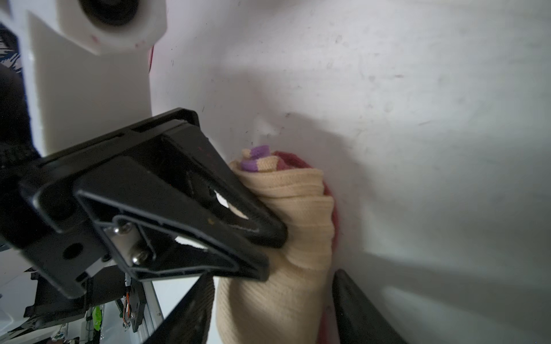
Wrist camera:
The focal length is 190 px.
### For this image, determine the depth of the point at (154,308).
313 millimetres

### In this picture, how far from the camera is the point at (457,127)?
68 millimetres

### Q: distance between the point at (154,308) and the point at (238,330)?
317 millimetres

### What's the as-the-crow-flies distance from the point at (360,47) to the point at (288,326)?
125 millimetres

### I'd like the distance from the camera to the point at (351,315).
72 millimetres

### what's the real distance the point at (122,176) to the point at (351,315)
102 millimetres

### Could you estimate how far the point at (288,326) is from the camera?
85 millimetres

